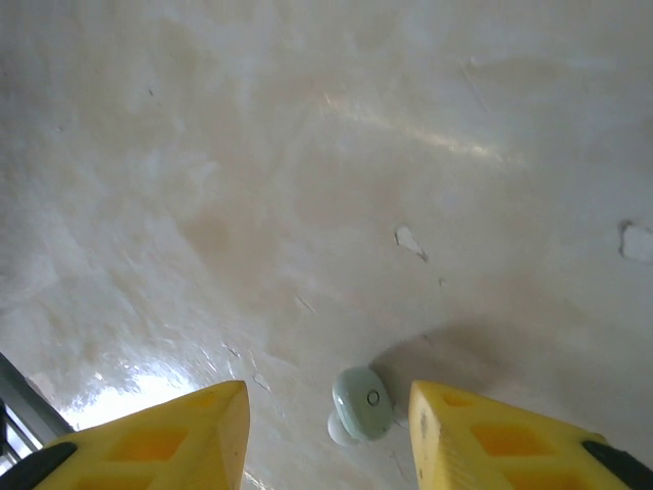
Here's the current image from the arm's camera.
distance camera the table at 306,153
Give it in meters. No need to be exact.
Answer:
0.12 meters
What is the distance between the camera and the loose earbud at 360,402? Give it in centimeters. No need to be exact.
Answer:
12 centimeters
